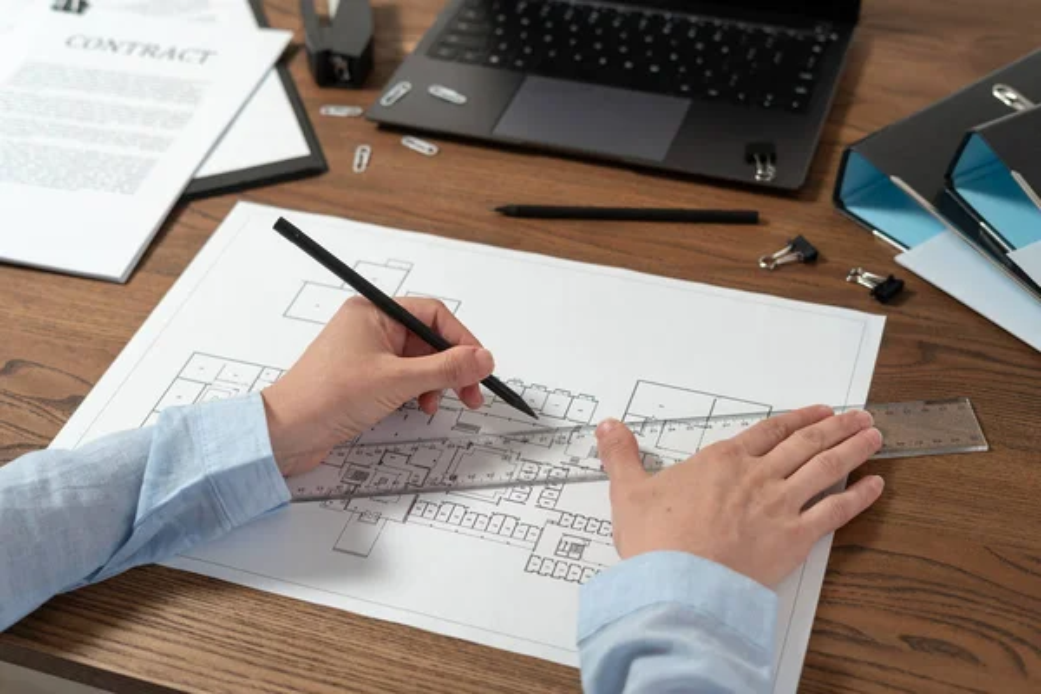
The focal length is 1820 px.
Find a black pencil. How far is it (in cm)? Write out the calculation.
Position in the image: (389, 304)
Edge pixels: (278, 221), (535, 415)
Apparent span = sqrt((535 - 278)**2 + (415 - 221)**2) = 322 px
True span ~ 18.8 cm
Depth = focal length * true span / apparent span = 1820 * 18.8 / 322 = 106.3 cm
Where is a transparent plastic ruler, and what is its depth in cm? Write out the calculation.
Position in the image: (582, 450)
Edge pixels: (290, 481), (977, 424)
Apparent span = sqrt((977 - 290)**2 + (481 - 424)**2) = 689 px
True span ~ 39.3 cm
Depth = focal length * true span / apparent span = 1820 * 39.3 / 689 = 103.8 cm
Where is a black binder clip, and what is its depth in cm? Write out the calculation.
Position in the image: (790, 254)
Edge pixels: (760, 264), (816, 248)
Apparent span = sqrt((816 - 760)**2 + (264 - 248)**2) = 58 px
True span ~ 3.7 cm
Depth = focal length * true span / apparent span = 1820 * 3.7 / 58 = 116.1 cm
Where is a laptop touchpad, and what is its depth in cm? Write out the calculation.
Position in the image: (594, 118)
Edge pixels: (507, 110), (679, 127)
Apparent span = sqrt((679 - 507)**2 + (127 - 110)**2) = 173 px
True span ~ 11.9 cm
Depth = focal length * true span / apparent span = 1820 * 11.9 / 173 = 125.2 cm
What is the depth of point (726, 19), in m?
1.32
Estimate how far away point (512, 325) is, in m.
1.12
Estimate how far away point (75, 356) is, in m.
1.11
